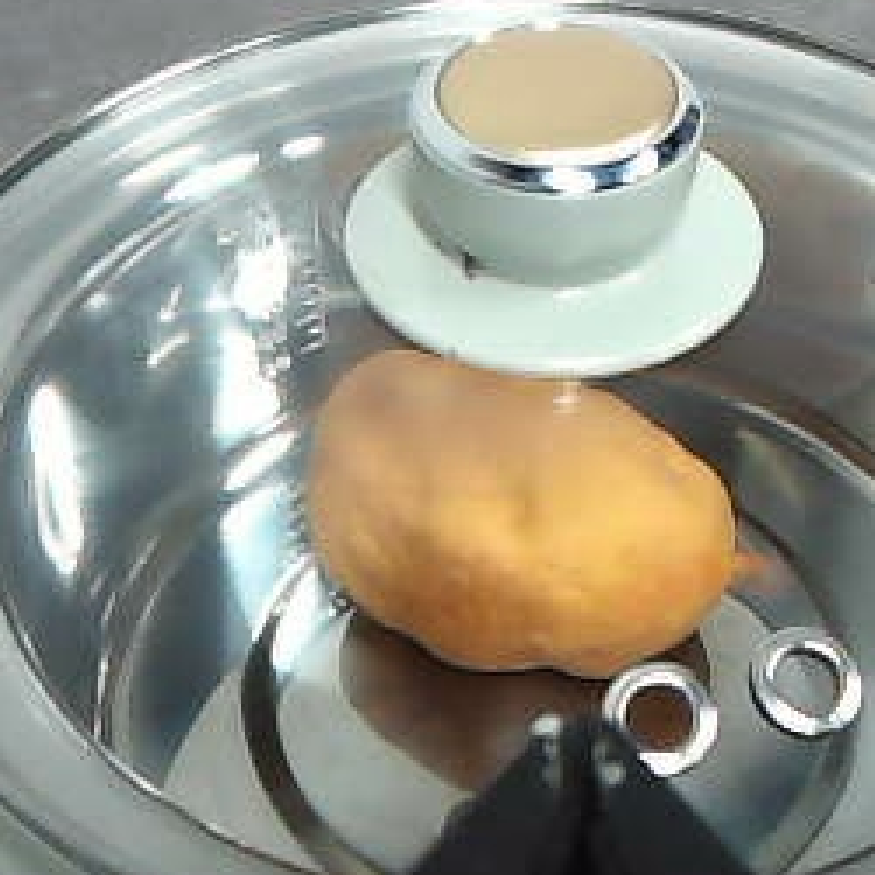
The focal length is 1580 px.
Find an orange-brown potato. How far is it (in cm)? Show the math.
Location: (509, 519)
Endpoints: (310, 484), (733, 565)
Apparent size = √((733 − 310)² + (565 − 484)²) = 431 px
True size ≈ 9.0 cm
Depth = focal length × true size / apparent size = 1580 × 9.0 / 431 = 33.0 cm
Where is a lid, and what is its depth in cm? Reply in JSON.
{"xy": [533, 285], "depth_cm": 25.1}
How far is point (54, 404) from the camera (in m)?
0.31
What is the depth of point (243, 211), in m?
0.35
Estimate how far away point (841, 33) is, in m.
0.61
